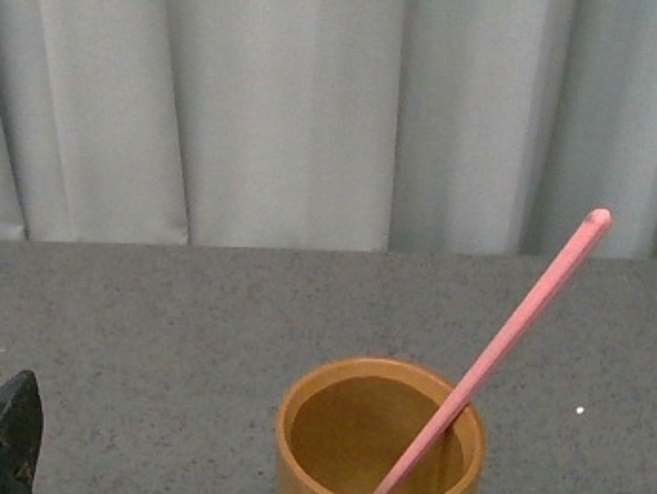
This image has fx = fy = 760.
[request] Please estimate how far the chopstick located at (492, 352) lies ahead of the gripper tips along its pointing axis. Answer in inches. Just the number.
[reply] 6.1
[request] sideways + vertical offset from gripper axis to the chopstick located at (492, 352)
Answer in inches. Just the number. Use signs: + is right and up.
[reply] [+3.0, -4.8]
